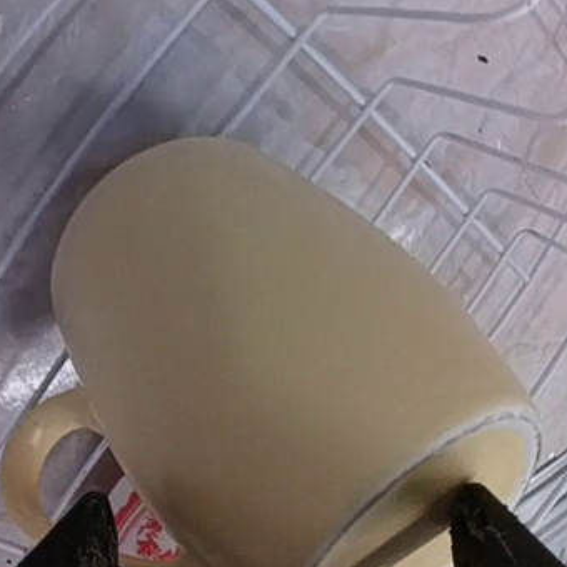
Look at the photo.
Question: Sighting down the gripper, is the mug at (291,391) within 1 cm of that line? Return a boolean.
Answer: False

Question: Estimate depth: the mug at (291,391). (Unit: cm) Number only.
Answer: 9

